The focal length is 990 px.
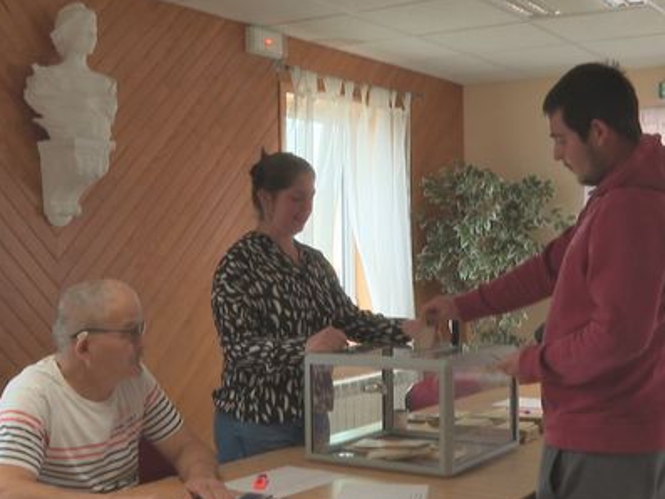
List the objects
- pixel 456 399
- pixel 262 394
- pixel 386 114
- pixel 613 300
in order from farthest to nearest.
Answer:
pixel 386 114, pixel 262 394, pixel 456 399, pixel 613 300

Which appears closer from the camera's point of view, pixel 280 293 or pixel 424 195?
pixel 280 293

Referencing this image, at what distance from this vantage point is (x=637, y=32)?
17.6 feet

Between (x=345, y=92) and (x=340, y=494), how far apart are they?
3.86 m

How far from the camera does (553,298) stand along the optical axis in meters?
2.07

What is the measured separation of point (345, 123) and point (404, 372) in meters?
3.47

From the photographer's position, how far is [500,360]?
2.32m

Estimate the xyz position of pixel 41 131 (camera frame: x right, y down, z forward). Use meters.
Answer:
(-1.16, -0.47, 3.92)

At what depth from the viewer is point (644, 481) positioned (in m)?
1.99

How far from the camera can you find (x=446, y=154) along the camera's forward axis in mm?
6933

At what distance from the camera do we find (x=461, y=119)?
714 centimetres

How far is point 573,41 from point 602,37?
156 millimetres

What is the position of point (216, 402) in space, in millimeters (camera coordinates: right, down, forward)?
(-323, 428, 2758)

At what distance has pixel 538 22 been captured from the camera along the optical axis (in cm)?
510

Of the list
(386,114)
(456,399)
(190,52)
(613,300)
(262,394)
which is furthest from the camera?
(386,114)

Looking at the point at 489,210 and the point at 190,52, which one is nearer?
the point at 190,52

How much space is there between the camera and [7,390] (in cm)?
203

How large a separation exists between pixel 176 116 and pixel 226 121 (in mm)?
367

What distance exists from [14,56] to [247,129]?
1.42 m

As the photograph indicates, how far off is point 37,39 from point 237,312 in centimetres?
193

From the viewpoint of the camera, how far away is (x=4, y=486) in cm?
183

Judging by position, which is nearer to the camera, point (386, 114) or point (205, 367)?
point (205, 367)

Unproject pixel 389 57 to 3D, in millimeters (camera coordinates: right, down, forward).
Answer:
(334, -1131, 5910)
